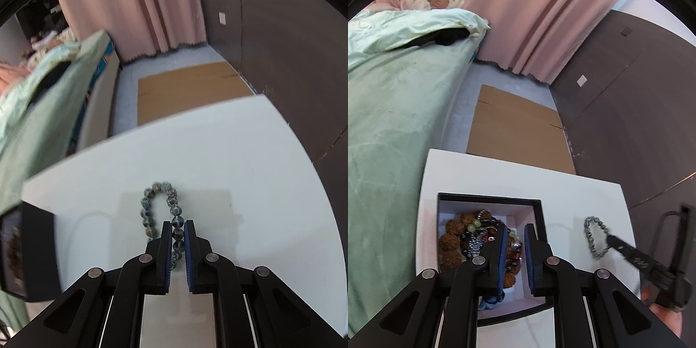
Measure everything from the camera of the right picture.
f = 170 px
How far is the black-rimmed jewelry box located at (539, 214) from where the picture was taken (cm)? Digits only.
16.8

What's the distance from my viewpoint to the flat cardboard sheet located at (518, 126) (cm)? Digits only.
102.4

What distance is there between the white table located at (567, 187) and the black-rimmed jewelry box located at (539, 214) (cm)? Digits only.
13.6

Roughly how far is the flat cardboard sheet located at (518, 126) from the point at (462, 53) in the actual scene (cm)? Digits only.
64.4

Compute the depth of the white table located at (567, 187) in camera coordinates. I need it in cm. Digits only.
28.8

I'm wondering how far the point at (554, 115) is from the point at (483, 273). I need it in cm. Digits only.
138.5

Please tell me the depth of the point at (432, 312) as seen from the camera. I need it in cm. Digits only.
4.3

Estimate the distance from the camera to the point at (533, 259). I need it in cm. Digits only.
7.8

